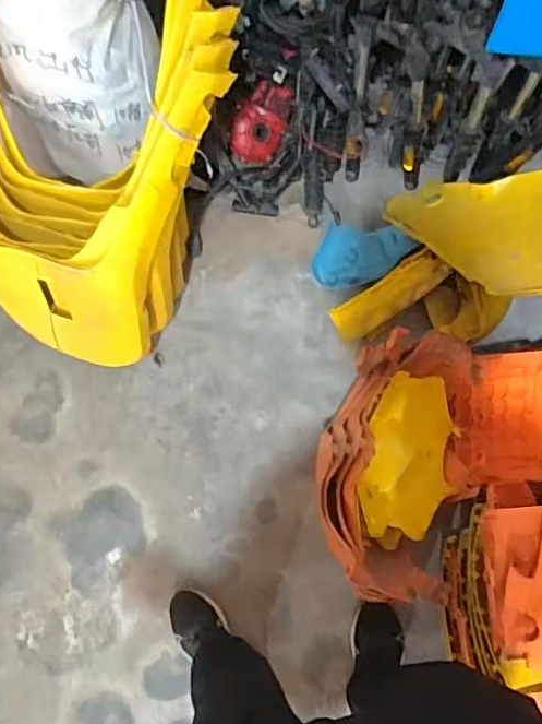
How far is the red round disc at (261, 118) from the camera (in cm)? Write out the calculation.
Edge pixels: (275, 82), (244, 165)
True size ≈ 19.8 cm
Size in the image = sqrt((275 - 244)^2 + (165 - 82)^2) = 89 px
Focal length ≈ 610 px
Depth = focal length * true size / size in the image = 610 * 19.8 / 89 = 135.7 cm
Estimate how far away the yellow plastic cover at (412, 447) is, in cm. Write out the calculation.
Edge pixels: (406, 372), (382, 544)
True size ≈ 31.6 cm
Size in the image = sqrt((406 - 382)^2 + (544 - 372)^2) = 174 px
Depth = focal length * true size / size in the image = 610 * 31.6 / 174 = 110.8 cm
